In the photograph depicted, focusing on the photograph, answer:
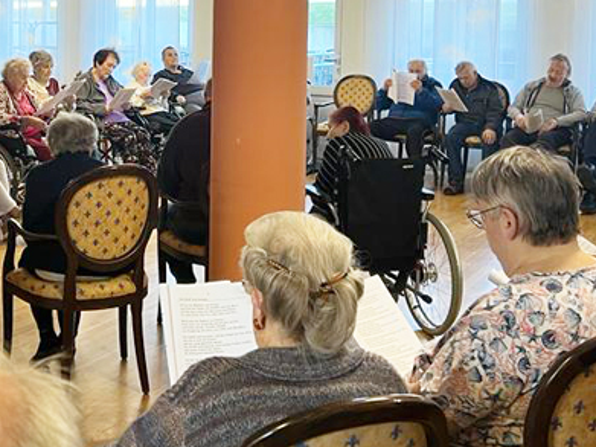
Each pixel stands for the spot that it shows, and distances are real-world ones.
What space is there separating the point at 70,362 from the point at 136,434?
2905 mm

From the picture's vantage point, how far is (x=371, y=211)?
5400 mm

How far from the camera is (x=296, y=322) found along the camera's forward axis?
2.22 m

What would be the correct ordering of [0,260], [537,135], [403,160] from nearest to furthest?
[403,160], [0,260], [537,135]

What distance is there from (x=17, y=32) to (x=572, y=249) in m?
13.0

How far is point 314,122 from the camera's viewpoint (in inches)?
446

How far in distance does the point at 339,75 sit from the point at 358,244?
24.6ft

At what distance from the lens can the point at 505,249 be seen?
2.74m

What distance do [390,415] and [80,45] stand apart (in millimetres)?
12829

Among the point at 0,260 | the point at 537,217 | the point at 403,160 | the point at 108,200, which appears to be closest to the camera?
the point at 537,217

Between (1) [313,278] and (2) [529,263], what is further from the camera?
(2) [529,263]

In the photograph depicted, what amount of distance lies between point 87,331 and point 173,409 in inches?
137

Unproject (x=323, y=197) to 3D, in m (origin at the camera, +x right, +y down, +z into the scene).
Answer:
(0.12, -0.12, 5.64)

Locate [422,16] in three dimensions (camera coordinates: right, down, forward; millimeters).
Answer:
(1219, -2035, 12128)

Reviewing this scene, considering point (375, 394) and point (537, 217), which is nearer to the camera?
point (375, 394)

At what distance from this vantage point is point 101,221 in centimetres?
450

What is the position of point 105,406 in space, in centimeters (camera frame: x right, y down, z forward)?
(-70, 67, 447)

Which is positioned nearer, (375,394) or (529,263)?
(375,394)

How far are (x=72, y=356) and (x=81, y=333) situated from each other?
512 mm

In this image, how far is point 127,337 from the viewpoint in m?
5.31

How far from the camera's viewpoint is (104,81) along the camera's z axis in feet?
35.9

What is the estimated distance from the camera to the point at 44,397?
1.04 metres

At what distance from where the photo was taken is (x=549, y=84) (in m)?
10.7
